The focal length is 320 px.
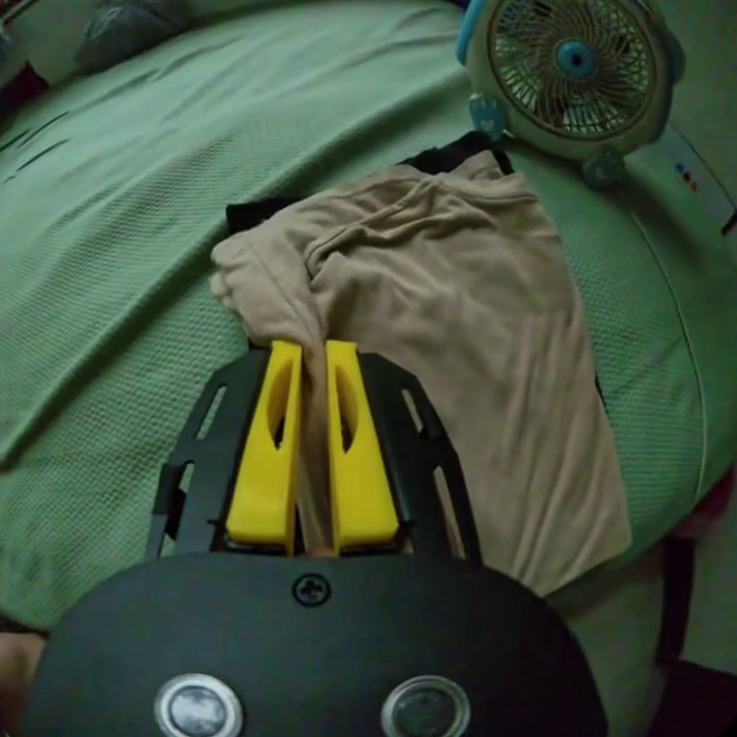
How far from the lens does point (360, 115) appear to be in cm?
31.2

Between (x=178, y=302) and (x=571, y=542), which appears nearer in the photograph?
(x=571, y=542)

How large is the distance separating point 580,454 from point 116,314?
46.8cm

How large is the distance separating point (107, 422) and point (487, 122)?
0.58 m

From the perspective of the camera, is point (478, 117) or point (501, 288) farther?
point (478, 117)

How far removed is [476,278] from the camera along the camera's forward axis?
0.25 m

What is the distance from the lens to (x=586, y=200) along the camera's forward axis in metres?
0.33

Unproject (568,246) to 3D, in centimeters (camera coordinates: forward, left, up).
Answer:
(30.5, -23.1, 13.2)

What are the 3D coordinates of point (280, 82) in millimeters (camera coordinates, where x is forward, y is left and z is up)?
(388, 133, 488)

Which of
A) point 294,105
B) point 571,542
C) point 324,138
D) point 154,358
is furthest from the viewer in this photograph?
point 294,105

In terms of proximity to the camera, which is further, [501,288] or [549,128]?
[549,128]

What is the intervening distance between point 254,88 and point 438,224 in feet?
1.48

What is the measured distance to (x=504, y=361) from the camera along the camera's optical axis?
0.24 meters

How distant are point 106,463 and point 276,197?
0.32 meters

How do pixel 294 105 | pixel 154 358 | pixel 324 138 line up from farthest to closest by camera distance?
pixel 294 105
pixel 324 138
pixel 154 358

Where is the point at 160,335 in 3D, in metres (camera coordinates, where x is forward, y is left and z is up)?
(0.254, 0.196, 0.030)

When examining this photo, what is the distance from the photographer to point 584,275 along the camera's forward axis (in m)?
0.29

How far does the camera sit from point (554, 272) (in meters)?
0.24

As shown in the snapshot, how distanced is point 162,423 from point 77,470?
12.7cm

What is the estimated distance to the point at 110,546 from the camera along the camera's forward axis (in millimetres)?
205

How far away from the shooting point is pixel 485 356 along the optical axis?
0.794ft

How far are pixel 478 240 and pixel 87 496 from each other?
17.66 inches

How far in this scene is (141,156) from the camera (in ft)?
1.07
